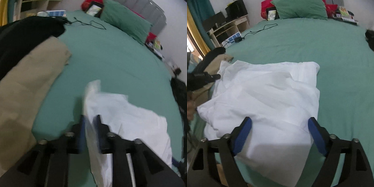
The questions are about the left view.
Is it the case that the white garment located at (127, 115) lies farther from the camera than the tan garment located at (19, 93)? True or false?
True
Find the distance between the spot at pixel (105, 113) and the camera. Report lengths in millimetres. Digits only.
167
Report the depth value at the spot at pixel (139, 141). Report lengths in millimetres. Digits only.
65
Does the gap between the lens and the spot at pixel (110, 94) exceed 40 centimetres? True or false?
False
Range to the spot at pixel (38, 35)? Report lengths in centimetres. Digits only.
10.9
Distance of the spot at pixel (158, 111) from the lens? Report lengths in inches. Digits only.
10.4
